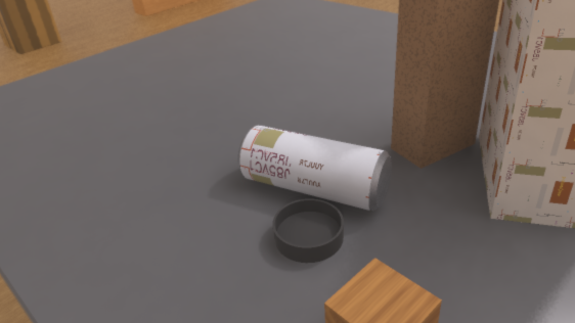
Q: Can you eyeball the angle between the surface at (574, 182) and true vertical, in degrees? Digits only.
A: 0
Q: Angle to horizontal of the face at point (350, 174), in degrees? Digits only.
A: 51
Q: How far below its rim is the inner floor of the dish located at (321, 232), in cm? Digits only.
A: 1.2
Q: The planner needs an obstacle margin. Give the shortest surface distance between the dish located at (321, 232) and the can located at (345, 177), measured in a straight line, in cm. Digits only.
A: 0.6
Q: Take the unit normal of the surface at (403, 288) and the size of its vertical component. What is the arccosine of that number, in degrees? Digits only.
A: 0
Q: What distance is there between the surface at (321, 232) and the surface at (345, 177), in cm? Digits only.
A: 4.9
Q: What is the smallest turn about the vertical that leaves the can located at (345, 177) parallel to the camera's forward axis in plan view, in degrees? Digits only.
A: 60
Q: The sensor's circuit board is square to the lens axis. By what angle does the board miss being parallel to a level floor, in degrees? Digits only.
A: 55
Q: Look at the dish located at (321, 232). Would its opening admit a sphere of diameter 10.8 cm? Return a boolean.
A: False
